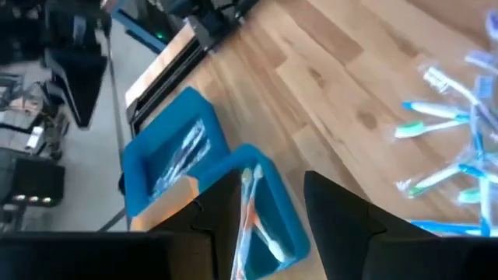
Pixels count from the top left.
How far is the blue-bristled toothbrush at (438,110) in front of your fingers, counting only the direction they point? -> about 0.213 m
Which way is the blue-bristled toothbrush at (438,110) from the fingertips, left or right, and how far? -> right: 0.226 m
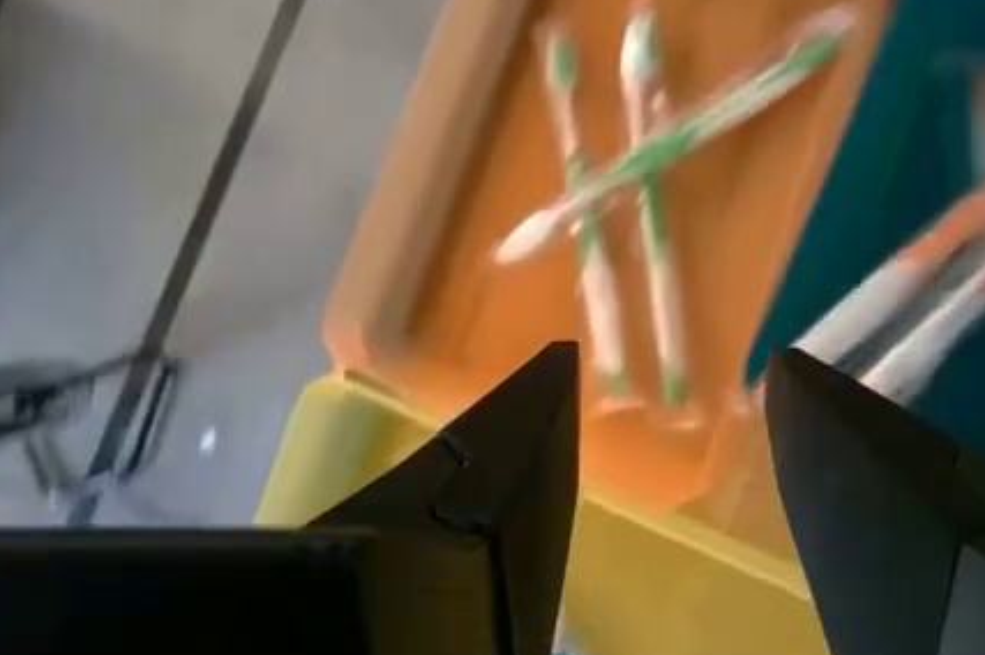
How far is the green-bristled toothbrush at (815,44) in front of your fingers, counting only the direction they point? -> about 0.247 m
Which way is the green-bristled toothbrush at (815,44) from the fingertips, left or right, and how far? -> right: 0.081 m
